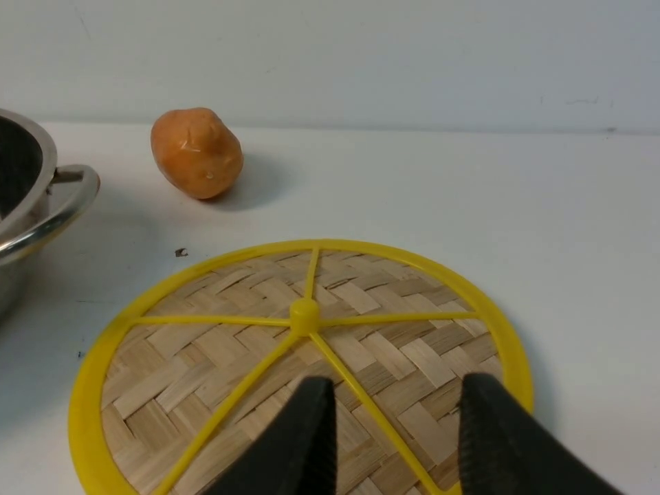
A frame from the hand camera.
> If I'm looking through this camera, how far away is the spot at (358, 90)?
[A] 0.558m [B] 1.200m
A
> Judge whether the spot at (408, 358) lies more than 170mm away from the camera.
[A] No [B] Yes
B
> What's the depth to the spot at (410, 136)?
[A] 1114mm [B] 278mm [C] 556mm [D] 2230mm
C
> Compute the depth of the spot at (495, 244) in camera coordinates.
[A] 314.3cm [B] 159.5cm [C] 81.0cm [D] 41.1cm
D
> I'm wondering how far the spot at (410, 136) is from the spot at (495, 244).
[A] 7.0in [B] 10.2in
A
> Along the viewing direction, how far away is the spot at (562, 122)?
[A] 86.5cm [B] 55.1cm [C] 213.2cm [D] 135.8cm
B
